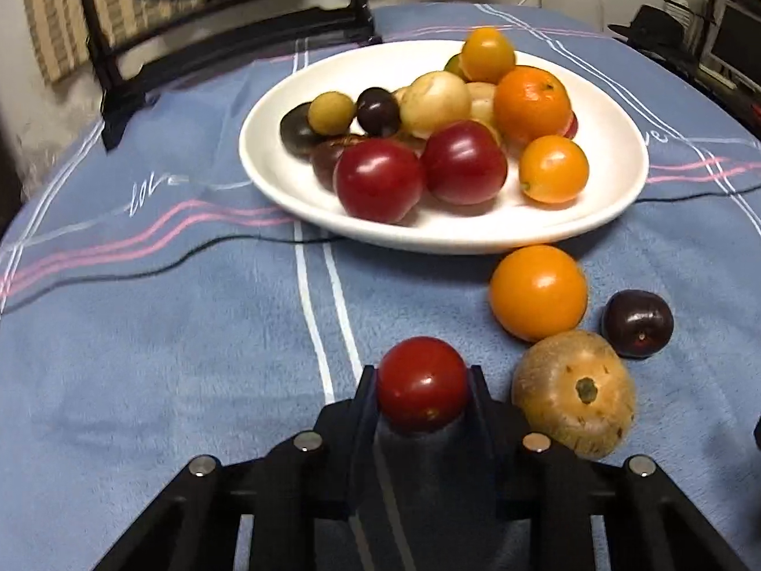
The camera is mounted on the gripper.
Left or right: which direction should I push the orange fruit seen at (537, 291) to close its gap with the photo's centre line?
Left
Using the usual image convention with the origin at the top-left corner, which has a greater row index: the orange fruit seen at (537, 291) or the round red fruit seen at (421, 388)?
The round red fruit
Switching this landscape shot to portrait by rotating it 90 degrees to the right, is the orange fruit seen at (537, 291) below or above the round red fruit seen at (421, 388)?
Below
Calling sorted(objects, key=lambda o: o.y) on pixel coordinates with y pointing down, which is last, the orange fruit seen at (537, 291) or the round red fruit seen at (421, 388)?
The round red fruit
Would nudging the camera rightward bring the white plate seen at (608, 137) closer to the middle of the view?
Yes
